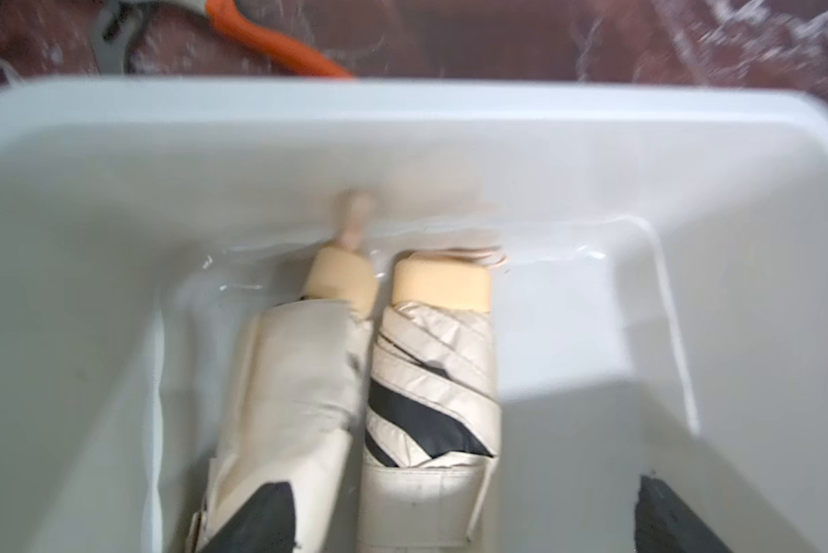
[request] Q: how far are the fingertips from the umbrella at (427, 542)? Give it in cm. Answer in JSON.
[reply] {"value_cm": 13.7}
